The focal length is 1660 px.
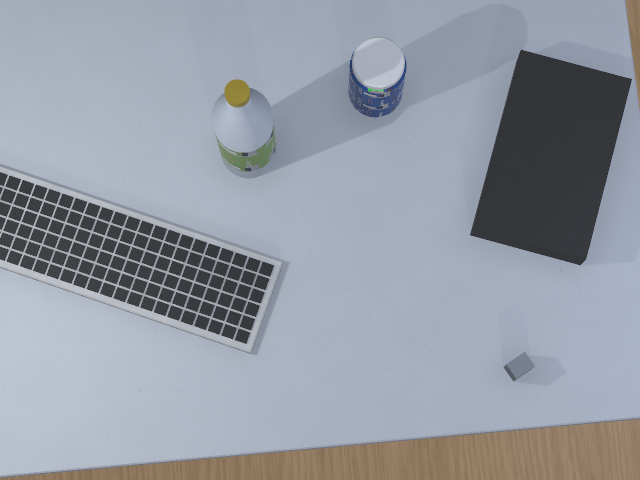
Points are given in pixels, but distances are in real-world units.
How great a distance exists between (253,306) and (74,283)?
9.45 inches

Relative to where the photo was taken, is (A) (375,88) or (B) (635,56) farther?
(B) (635,56)

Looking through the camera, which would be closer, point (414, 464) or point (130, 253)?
point (130, 253)

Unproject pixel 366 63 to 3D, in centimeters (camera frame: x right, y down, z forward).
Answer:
(5.9, -22.6, 212.7)

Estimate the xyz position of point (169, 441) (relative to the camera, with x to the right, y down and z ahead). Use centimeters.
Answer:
(-19.8, 26.5, 218.8)

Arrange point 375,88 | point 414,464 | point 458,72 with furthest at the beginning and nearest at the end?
point 414,464, point 458,72, point 375,88

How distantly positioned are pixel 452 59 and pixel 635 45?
2.615 feet

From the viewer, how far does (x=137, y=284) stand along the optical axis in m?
2.209

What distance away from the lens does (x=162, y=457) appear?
7.165 feet

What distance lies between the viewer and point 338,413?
7.196ft

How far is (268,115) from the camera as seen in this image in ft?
6.774

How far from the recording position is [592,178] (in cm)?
219.5

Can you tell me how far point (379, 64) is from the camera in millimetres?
2127

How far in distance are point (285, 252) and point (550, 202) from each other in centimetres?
35.9

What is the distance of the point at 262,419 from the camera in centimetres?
219.2

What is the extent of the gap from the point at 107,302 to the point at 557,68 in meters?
0.676

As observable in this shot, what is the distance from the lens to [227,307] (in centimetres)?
220.5
